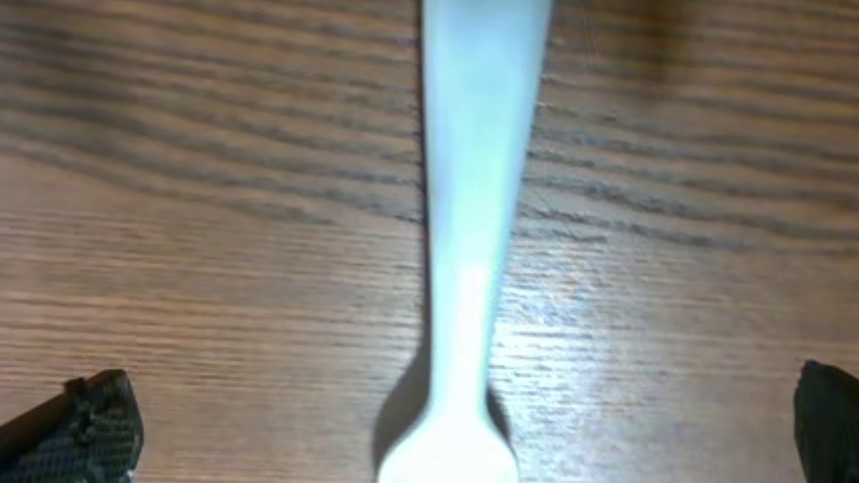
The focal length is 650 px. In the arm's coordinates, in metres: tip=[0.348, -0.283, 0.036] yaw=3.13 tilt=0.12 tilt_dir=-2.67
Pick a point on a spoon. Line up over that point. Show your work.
Spoon: pixel (449, 468)
Spot straight below the gripper: (431, 277)
Error right in the image ≈ 0.003 m
Error up in the image ≈ -0.049 m
Image right, in the arm's axes = (cos(yaw), sin(yaw)) = (cos(3.13), sin(3.13)) = (-1.000, 0.012)
Image up, in the arm's axes = (-sin(yaw), cos(yaw)) = (-0.012, -1.000)
Move = error right * image right + error up * image up = 0.003 * (-1.000, 0.012) + (-0.049) * (-0.012, -1.000) = (-0.002, 0.049) m
Target = tip + move = (0.348, -0.283) + (-0.002, 0.049) = (0.346, -0.234) m
Length of the move = sqrt((-0.002)^2 + 0.049^2) = 0.049 m
Already lined up (within 0.02 m)? 0.049 >= 0.02, so no
